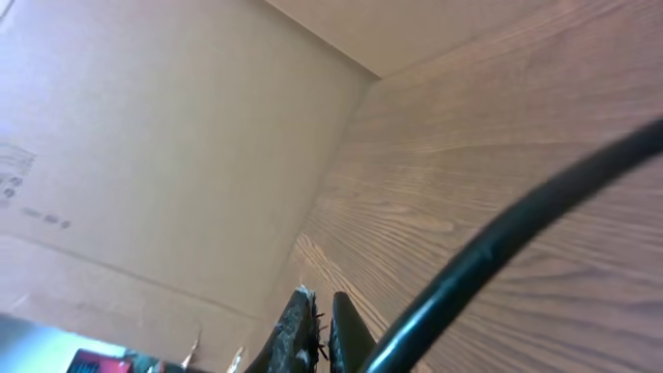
Can you see whether point (498, 103) or the cardboard wall located at (155, 123) is farther from the camera?
Answer: the cardboard wall located at (155, 123)
Depth estimate for point (378, 48), please. Give it in m.
Answer: about 0.624 metres
Which object, point (181, 72) or point (467, 53), has more distance to the camera?
Answer: point (181, 72)
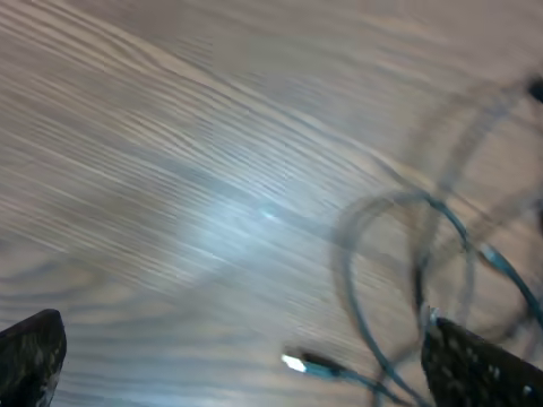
Depth estimate for the silver-tipped plug located at (300, 362), please. Give it in m.
Answer: about 0.266 metres
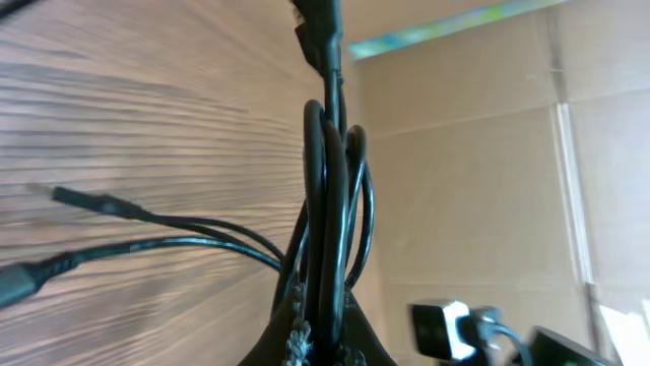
Depth estimate for the cardboard wall located at (477, 183), please. Give it in m.
Answer: about 0.755 metres
